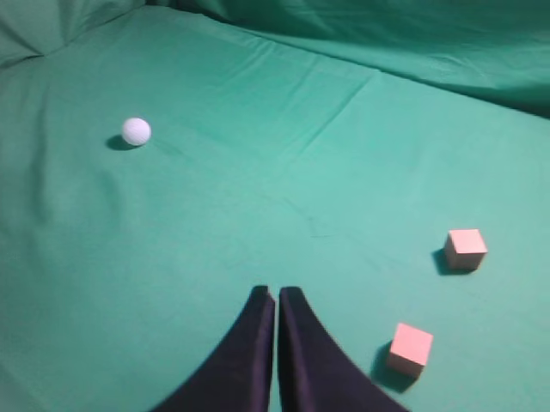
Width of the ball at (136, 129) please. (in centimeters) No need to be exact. 4 centimeters
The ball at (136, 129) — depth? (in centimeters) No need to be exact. 62 centimeters
